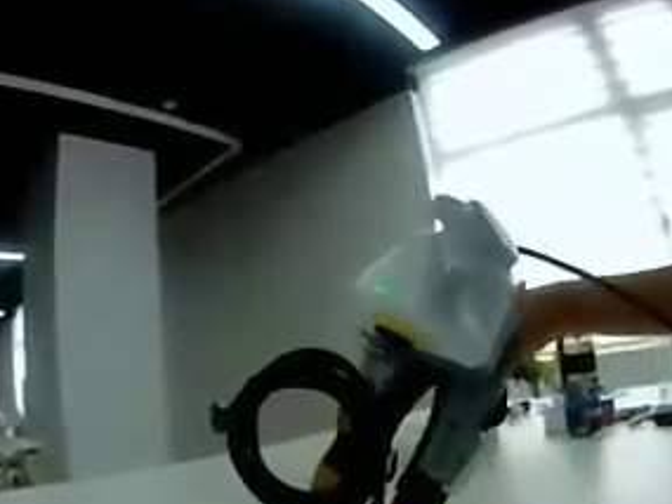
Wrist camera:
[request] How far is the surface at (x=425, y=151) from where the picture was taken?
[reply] around 277 cm
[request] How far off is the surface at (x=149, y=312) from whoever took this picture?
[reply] around 282 cm
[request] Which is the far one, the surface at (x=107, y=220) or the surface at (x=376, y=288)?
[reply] the surface at (x=107, y=220)
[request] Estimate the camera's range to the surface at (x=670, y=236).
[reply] around 193 cm
